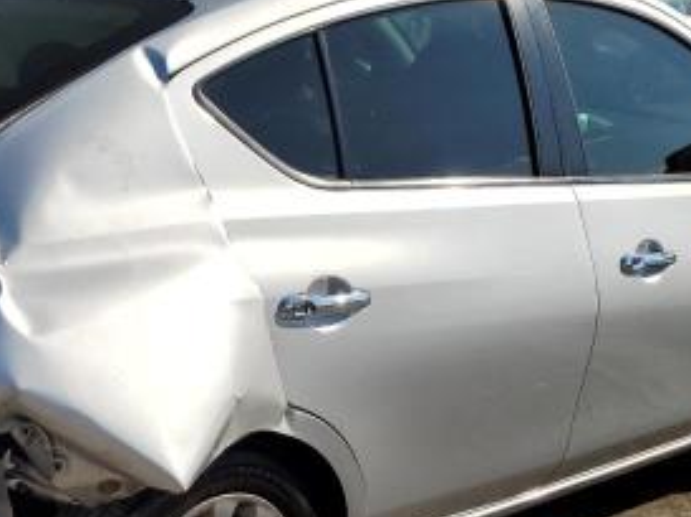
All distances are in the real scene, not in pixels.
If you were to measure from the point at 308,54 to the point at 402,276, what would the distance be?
552mm

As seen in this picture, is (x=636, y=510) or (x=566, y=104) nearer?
(x=566, y=104)

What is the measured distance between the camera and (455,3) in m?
3.54

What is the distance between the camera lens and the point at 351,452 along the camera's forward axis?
307cm

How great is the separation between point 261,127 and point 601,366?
49.5 inches

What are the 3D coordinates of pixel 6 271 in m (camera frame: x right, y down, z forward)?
(-0.62, 0.02, 2.44)

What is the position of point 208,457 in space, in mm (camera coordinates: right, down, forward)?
(-263, 382, 2597)

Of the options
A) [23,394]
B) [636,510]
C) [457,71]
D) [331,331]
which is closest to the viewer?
[23,394]

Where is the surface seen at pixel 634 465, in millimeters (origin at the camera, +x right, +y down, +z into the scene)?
(838, 606, 4091)

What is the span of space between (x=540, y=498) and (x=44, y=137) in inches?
70.9

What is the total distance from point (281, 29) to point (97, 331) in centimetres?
95

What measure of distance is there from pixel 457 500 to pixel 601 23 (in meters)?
1.43

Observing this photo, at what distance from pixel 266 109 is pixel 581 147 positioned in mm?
1080

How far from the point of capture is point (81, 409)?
2.39 metres

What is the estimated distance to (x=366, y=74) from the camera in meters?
3.26

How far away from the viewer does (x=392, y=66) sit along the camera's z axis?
333cm

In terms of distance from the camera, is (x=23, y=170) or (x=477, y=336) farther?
(x=477, y=336)

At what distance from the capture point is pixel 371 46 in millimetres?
3292

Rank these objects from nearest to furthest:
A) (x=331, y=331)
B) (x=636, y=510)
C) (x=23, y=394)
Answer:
(x=23, y=394), (x=331, y=331), (x=636, y=510)

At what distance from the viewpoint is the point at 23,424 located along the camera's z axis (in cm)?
240

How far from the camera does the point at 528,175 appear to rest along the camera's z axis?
11.8 ft

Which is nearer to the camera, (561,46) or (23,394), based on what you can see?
(23,394)

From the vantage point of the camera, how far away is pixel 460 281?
3.26 metres
